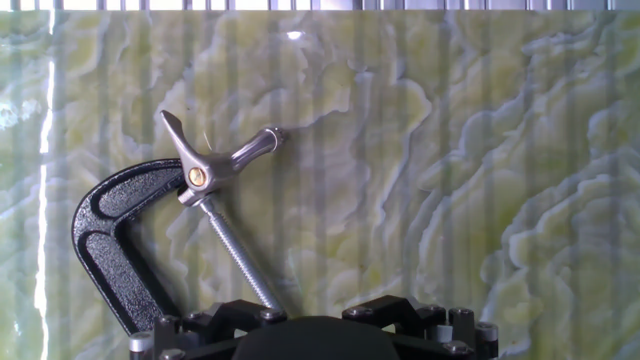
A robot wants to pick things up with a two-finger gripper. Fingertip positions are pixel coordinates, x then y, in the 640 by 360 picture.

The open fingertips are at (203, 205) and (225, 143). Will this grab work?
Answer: Yes

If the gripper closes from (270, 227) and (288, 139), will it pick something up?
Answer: No

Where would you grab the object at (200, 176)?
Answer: [[215, 208], [224, 141]]

